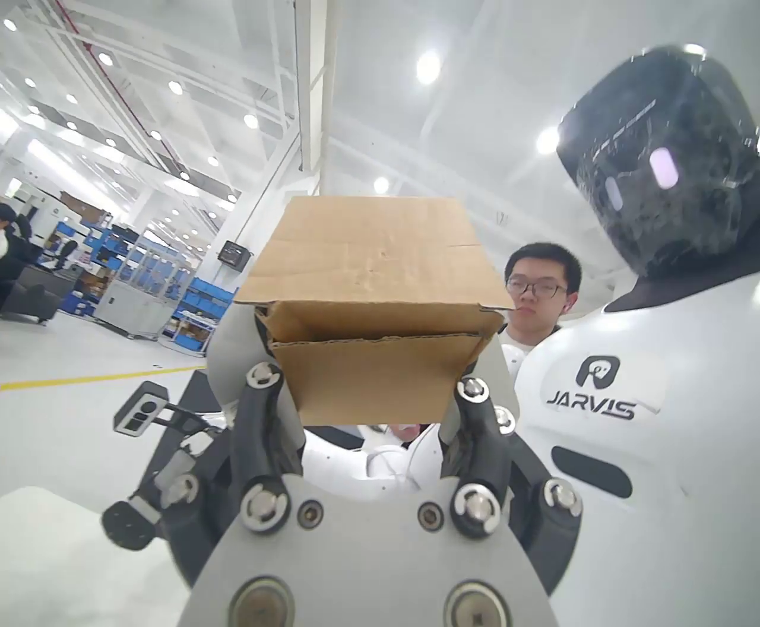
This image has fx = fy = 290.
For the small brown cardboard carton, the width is 7.7 cm.
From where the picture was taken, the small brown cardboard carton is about 8.4 cm away.
